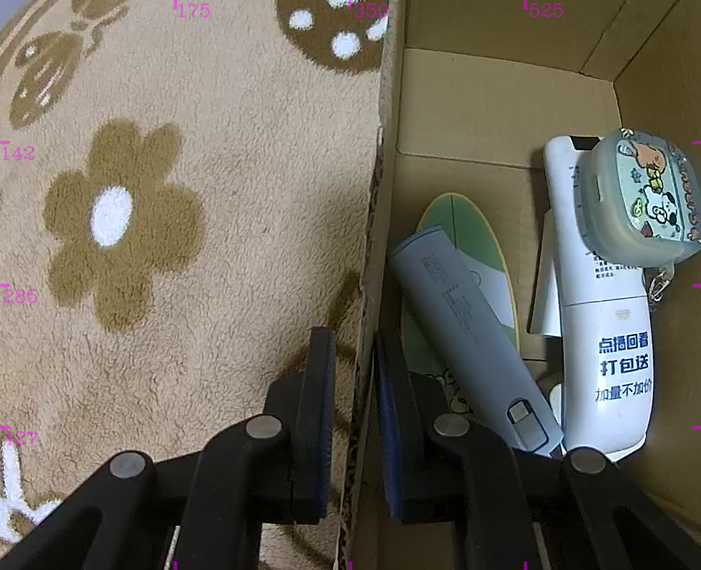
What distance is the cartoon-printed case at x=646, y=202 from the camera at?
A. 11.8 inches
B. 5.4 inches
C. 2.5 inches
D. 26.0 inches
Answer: B
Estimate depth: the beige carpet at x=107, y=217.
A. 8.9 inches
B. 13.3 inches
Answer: A
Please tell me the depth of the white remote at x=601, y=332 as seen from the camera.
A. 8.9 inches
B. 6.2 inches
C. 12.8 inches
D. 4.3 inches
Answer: B
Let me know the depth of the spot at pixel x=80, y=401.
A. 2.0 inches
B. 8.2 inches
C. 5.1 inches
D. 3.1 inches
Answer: B
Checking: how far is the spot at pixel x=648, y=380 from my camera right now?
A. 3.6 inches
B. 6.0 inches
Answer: B
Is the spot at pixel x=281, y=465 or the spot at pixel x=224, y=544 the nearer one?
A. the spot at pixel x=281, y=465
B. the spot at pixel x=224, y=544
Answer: B
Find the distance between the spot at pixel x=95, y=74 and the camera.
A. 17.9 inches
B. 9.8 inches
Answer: B
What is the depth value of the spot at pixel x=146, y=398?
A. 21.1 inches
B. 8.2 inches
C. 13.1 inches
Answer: B
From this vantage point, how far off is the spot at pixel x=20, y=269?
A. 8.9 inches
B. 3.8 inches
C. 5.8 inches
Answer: A
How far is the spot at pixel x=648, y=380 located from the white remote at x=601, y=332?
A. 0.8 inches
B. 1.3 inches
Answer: B
